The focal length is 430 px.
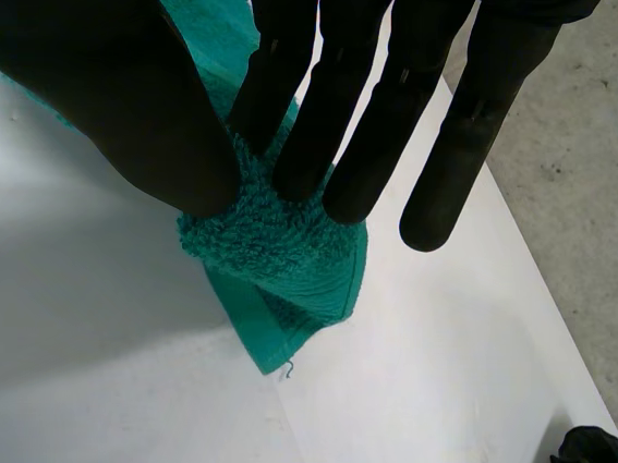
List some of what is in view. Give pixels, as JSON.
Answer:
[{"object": "towel", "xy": [276, 252]}]

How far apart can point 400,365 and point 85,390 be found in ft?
0.621

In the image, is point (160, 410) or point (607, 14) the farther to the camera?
point (607, 14)

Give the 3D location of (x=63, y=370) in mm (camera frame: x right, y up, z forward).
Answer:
(-78, -45, 133)

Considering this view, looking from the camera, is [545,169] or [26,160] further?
[545,169]

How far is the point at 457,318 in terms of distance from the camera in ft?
1.155

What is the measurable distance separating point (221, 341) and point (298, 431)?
0.055 meters

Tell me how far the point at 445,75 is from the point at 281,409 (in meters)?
0.621

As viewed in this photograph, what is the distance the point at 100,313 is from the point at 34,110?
84mm

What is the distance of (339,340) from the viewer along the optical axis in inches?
9.34

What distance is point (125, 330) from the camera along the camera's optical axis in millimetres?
153

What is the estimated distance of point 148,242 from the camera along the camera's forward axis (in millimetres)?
175

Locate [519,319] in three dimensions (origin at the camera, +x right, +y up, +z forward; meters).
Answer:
(0.223, -0.094, 0.462)

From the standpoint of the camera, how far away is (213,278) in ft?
0.626

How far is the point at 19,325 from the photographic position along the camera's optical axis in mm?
129

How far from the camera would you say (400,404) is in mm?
253

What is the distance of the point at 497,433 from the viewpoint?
32.3 centimetres

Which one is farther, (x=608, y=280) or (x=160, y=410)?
(x=608, y=280)
